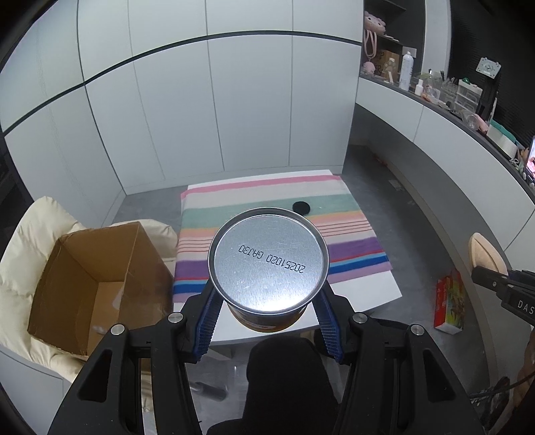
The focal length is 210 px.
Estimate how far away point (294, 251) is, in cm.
9.4
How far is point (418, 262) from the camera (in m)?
0.976
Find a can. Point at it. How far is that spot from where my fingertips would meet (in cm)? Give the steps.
Where the fingertips would meet: at (265, 280), depth: about 13.1 cm
Can: at (268, 259), depth: about 9.2 cm
Ahead = object depth - fingertip depth = 9.2 - 13.1 = -3.9 cm
Right of the fingertips: about 0.1 cm
Down from the fingertips: about -2.0 cm
Total distance = sqrt(ahead^2 + right^2 + down^2) = sqrt((-3.9)^2 + 0.1^2 + (-2.0)^2) = 4.4 cm
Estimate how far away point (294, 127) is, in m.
1.235
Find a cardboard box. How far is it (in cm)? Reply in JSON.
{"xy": [103, 278], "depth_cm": 46.5}
